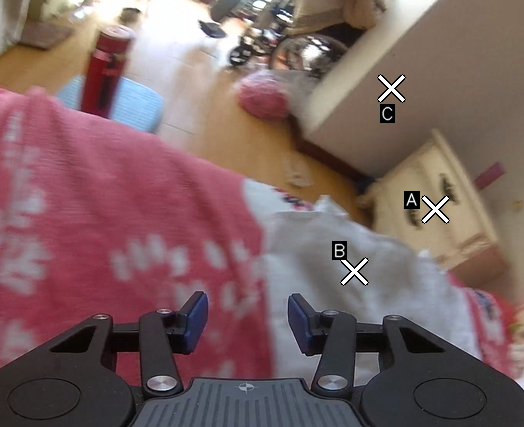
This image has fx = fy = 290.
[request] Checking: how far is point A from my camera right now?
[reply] roughly 96.4 cm
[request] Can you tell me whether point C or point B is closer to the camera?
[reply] point B
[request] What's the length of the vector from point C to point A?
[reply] roughly 53.3 cm
